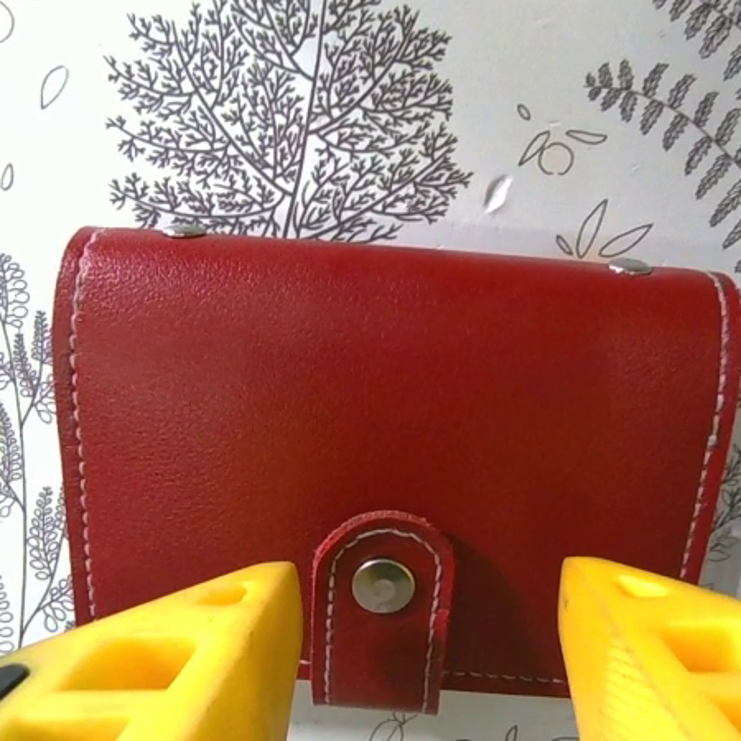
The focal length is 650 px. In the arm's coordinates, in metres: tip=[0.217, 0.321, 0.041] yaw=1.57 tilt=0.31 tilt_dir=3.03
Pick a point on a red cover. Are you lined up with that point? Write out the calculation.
Red cover: pixel (468, 419)
Going straight down, the gripper lands at: (429, 573)
Gap right in the picture ≈ 0.007 m
Gap up in the picture ≈ 0.024 m
Picture right, in the arm's axes = (cos(yaw), sin(yaw)) = (cos(1.57), sin(1.57)) = (0.001, 1.000)
Picture up, in the arm's axes = (-sin(yaw), cos(yaw)) = (-1.000, 0.001)
Move = gap right × picture right + gap up × picture up = 0.007 × (0.001, 1.000) + 0.024 × (-1.000, 0.001) = (-0.024, 0.007) m
New position = tip + move = (0.217, 0.321) + (-0.024, 0.007) = (0.193, 0.328) m
Distance to move = √((-0.024)² + 0.007²) = 0.025 m
Lined up (within 0.02 m)? 0.025 ≥ 0.02, so no
